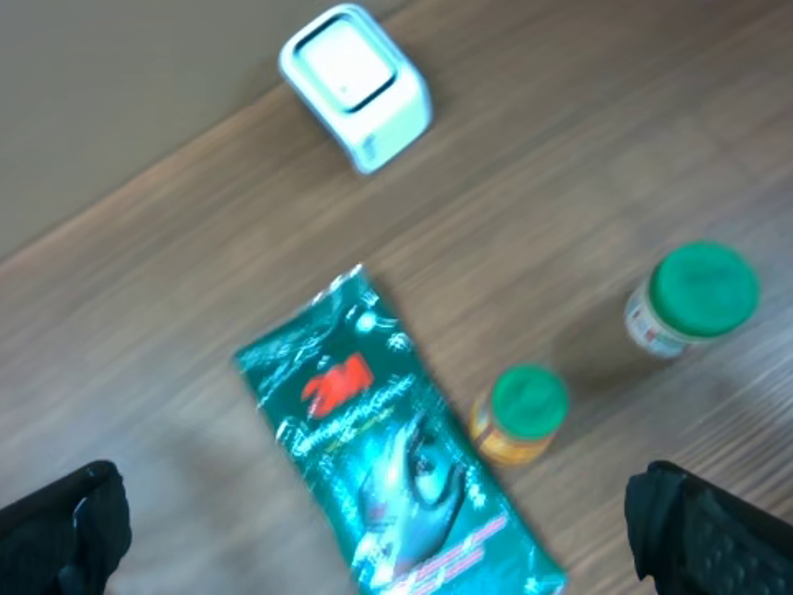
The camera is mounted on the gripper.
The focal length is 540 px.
Operator: What gripper opening do I need for the bottle seen at <694, 299> in cm?
Robot: Approx. 6.1 cm.
Operator: how long the bottle seen at <694, 299> is in cm?
Robot: Approx. 9.7 cm.
Operator: Camera-to-bottle seen at <694, 299> range in cm?
Robot: Approx. 36.4 cm.
Operator: Quick one: depth of the green packet in cm?
Robot: Approx. 40.3 cm.
